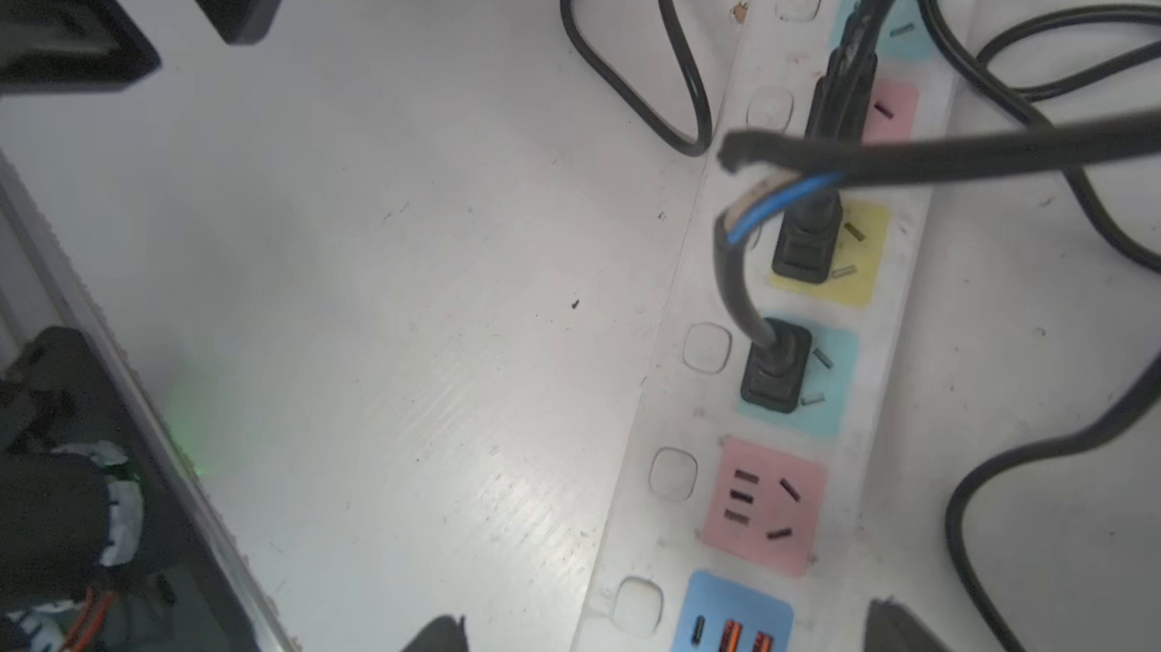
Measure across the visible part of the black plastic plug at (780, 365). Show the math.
True size ≈ 1.9 cm
Edge pixels: (748, 358), (805, 372)
Size in the image = √((805 − 748)² + (372 − 358)²) = 59 px
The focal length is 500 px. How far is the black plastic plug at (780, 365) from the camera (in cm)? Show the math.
Distance = focal length × true size ÷ size in the image = 500 × 1.9 ÷ 59 = 16.1 cm
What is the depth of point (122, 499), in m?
0.221
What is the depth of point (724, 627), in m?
0.163
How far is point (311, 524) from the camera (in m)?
0.223
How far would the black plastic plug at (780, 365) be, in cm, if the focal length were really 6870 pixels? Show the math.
Distance = focal length × true size ÷ size in the image = 6870 × 1.9 ÷ 59 = 221.2 cm
